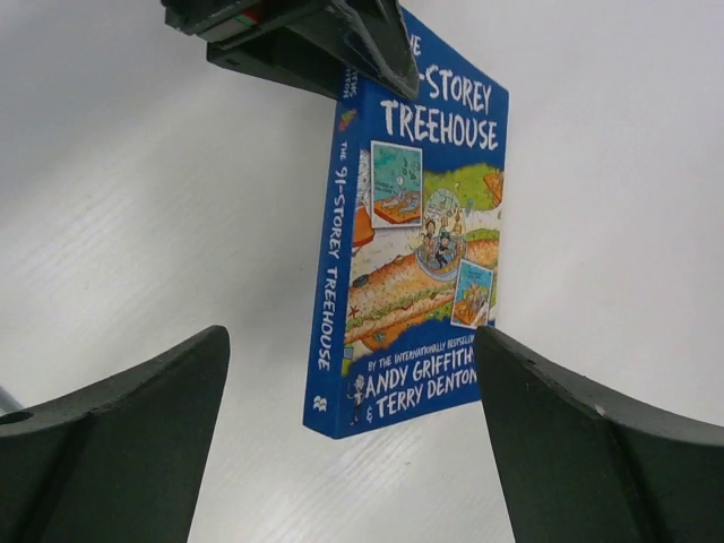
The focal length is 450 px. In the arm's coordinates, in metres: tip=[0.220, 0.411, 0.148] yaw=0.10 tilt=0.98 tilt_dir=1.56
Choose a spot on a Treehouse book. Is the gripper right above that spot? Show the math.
Treehouse book: at (408, 277)
Spot straight below the gripper: (336, 332)
Error right in the picture ~ 0.038 m
Error up in the picture ~ 0.026 m
Picture right, in the arm's axes = (cos(yaw), sin(yaw)) = (cos(0.10), sin(0.10)) = (0.995, 0.100)
Picture up, in the arm's axes = (-sin(yaw), cos(yaw)) = (-0.100, 0.995)
Move = error right * picture right + error up * picture up = 0.038 * (0.995, 0.100) + 0.026 * (-0.100, 0.995) = (0.035, 0.030) m
New position = tip + move = (0.220, 0.411) + (0.035, 0.030) = (0.255, 0.441) m
Distance to move = sqrt(0.035**2 + 0.030**2) = 0.046 m
Lined up (within 0.02 m)? 0.046 >= 0.02, so no
